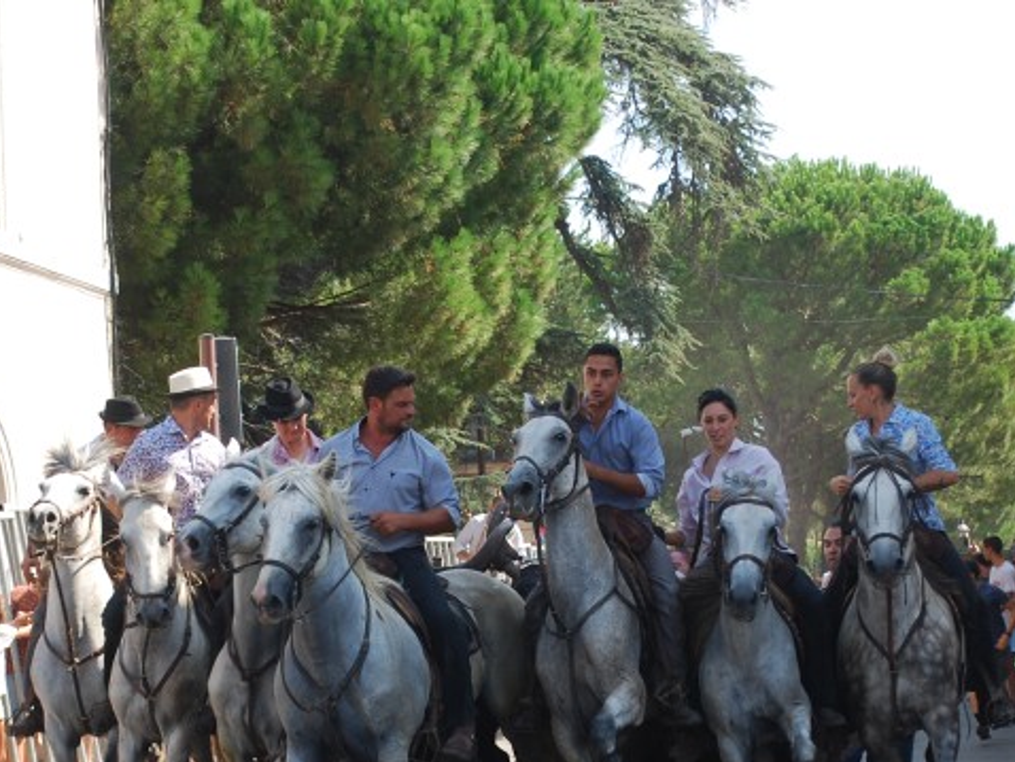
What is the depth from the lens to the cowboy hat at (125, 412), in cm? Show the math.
Edges: (100, 414), (150, 420)
Real size across the line of sight ≈ 25.7 cm
Size in pixels = √((150 - 100)² + (420 - 414)²) = 50 px
Focal length ≈ 2840 px
Distance = focal length × real size / size in pixels = 2840 × 25.7 / 50 = 1459.8 cm
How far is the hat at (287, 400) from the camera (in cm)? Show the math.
Edges: (255, 407), (313, 407)
Real size across the line of sight ≈ 26.5 cm
Size in pixels = 313 - 255 = 58 px
Distance = focal length × real size / size in pixels = 2840 × 26.5 / 58 = 1297.6 cm
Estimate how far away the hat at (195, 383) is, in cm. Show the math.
Edges: (167, 384), (214, 378)
Real size across the line of sight ≈ 21.4 cm
Size in pixels = √((214 - 167)² + (384 - 378)²) = 47 px
Distance = focal length × real size / size in pixels = 2840 × 21.4 / 47 = 1293.1 cm
